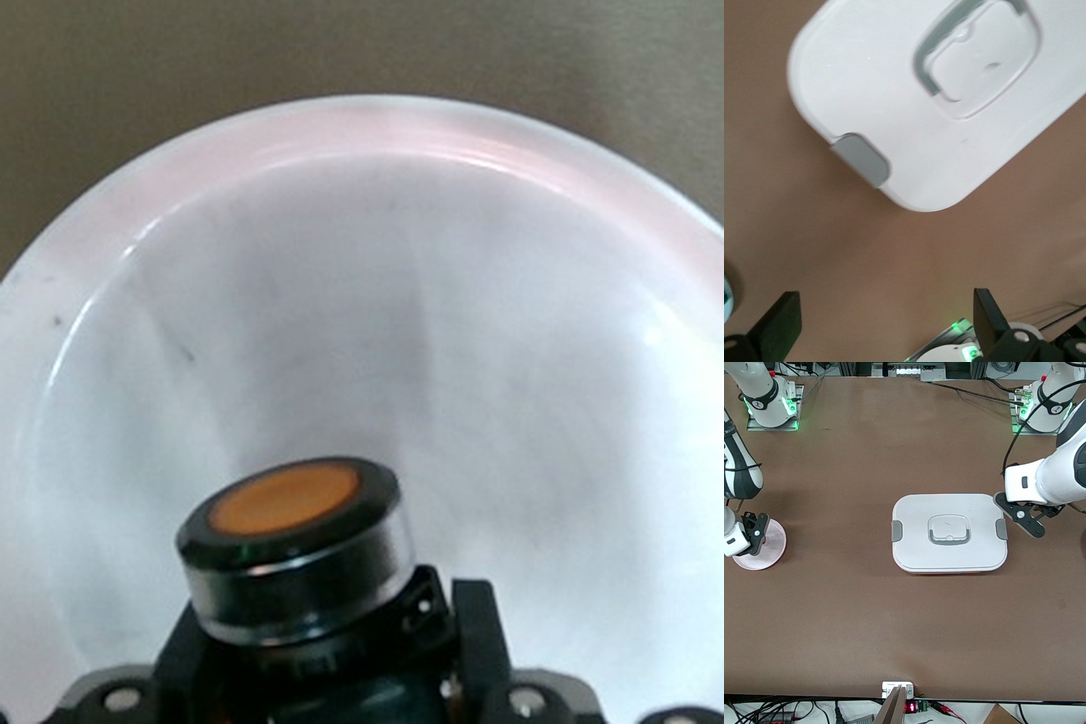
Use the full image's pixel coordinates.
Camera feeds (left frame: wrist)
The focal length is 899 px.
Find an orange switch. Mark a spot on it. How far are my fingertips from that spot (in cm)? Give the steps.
Where the fingertips would meet: pixel (351, 634), depth: about 16.4 cm
Orange switch: pixel (296, 547), depth: about 12.7 cm
Forward = object depth - fingertip depth = 12.7 - 16.4 = -3.7 cm
Right of the fingertips: about -0.5 cm
Down from the fingertips: about -2.6 cm
Total distance = sqrt(forward^2 + right^2 + down^2) = sqrt((-3.7)^2 + (-0.5)^2 + (-2.6)^2) = 4.5 cm
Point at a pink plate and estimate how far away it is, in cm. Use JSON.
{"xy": [681, 445], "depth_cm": 17.6}
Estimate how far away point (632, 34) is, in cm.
16.7
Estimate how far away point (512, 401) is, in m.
0.179
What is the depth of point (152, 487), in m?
0.189
